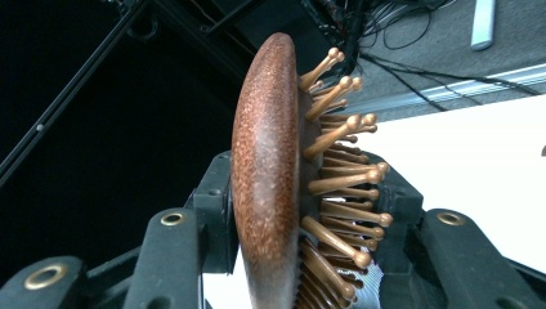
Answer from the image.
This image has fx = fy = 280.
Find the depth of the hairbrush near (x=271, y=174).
6.2 centimetres

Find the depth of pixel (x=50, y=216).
95.5 centimetres

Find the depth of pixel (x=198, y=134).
143.8 centimetres

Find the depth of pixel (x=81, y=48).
105.3 centimetres

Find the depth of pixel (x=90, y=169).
105.3 centimetres

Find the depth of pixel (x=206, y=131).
147.7 centimetres

